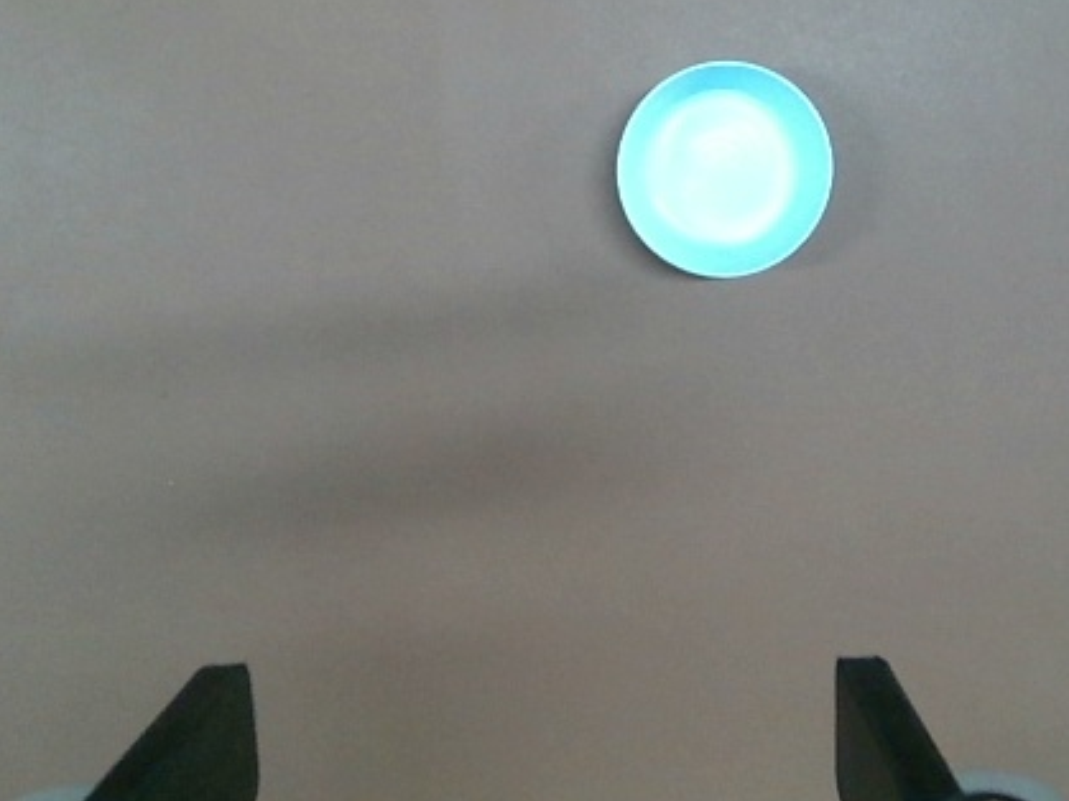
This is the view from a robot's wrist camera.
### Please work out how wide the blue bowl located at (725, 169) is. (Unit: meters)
0.126 m

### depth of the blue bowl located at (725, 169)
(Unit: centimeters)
58.8 cm

